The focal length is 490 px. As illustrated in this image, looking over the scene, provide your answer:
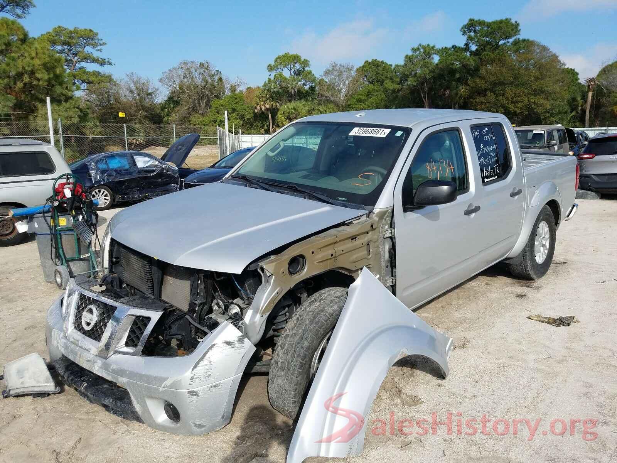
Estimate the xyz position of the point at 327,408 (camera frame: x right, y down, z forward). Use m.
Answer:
(0.10, 0.91, 2.53)

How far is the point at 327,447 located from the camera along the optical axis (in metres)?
2.49

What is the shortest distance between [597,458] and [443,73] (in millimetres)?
55024

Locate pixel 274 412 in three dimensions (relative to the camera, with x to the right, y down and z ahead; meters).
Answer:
(-0.22, 1.19, 3.25)

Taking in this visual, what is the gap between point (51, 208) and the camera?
18.5 feet

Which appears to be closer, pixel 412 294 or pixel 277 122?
pixel 412 294

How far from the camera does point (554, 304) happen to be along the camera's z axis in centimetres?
509

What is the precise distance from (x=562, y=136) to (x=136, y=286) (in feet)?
50.2

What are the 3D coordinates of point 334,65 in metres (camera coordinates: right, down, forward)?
(3.80, -23.96, 70.81)

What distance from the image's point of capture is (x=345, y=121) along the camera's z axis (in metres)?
4.25

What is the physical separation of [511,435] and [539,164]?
3581 mm

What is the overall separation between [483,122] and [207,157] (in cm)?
2411

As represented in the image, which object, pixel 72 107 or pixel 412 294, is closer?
pixel 412 294

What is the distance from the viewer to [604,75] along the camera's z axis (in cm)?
5584

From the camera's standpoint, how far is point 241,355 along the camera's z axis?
2617 millimetres

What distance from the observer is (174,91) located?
54906mm

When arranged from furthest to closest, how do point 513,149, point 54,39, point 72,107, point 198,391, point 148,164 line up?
point 54,39
point 72,107
point 148,164
point 513,149
point 198,391

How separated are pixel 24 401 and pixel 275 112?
2038 inches

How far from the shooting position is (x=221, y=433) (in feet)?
9.92

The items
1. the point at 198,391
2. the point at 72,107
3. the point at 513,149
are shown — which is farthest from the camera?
the point at 72,107

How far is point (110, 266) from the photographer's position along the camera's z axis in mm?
3615

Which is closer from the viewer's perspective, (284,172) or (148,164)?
(284,172)

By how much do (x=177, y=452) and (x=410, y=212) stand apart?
2190mm
